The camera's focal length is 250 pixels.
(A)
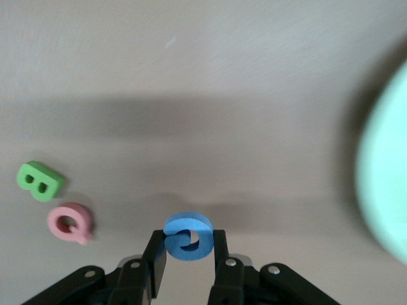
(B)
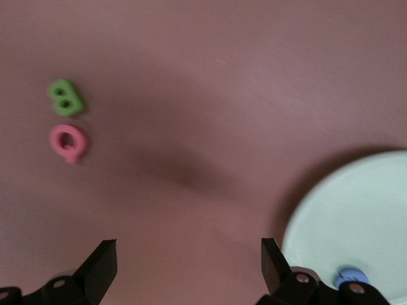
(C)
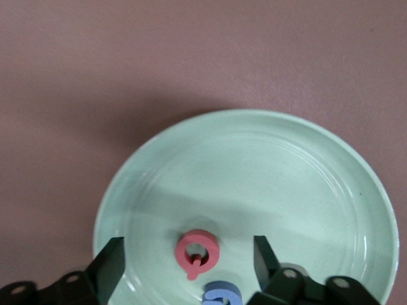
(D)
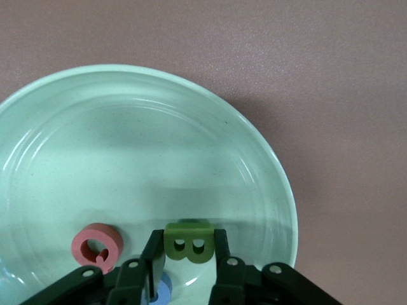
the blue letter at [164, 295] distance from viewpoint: 168 mm
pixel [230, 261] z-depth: 116 mm
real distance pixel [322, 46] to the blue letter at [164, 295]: 186 mm
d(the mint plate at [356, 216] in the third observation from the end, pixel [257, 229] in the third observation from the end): 98 mm
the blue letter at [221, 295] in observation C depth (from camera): 183 mm
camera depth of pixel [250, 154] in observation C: 169 mm
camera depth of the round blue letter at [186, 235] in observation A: 153 mm
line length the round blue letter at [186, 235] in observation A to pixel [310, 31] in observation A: 154 mm
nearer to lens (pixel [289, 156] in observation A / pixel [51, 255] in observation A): pixel [289, 156] in observation A
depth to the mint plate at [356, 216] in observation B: 244 mm
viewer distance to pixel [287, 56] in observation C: 160 mm
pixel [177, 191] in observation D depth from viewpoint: 157 mm
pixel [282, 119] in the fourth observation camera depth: 147 mm
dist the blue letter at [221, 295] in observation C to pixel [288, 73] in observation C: 167 mm
